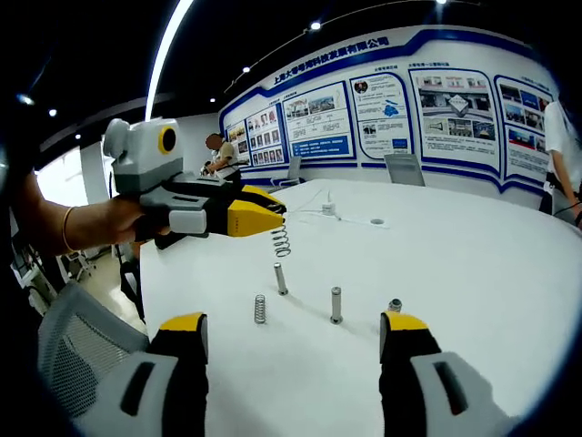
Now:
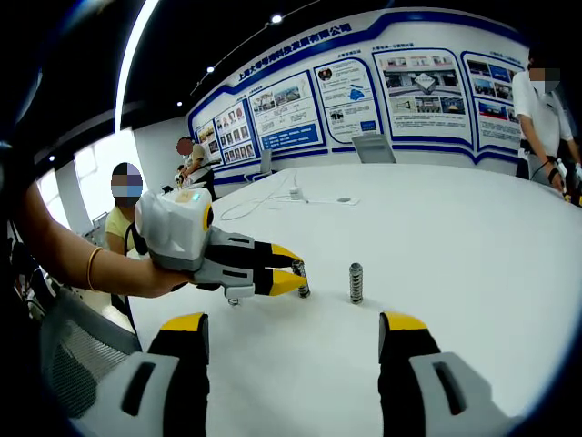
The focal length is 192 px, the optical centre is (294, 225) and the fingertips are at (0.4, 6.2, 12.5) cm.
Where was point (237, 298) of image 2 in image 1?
[264, 316]
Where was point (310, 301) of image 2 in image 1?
[341, 327]
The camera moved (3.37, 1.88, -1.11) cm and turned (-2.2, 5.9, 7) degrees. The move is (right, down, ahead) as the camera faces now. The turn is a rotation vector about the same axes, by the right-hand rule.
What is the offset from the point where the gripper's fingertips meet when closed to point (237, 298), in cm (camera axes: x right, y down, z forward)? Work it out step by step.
Match in image 1: (264, 316)
Lens distortion: too large to triangulate
Depth by eye ≈ 26.9 cm
Right of the camera ≈ -8.8 cm
Down from the camera ≈ 11.2 cm
Offset = (right, down, depth) − fingertips = (-8.8, 11.2, 26.9) − (0.4, 6.2, 12.5) = (-9.2, 5.0, 14.4) cm
Would the fingertips close on that exact spot? no
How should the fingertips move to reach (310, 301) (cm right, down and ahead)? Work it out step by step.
Match in image 1: (341, 327)
Lens distortion: too large to triangulate
Depth by eye ≈ 24.2 cm
Right of the camera ≈ 2.2 cm
Down from the camera ≈ 10.2 cm
Offset = (right, down, depth) − fingertips = (2.2, 10.2, 24.2) − (0.4, 6.2, 12.5) = (1.8, 4.0, 11.7) cm
Would the fingertips close on that exact spot? no
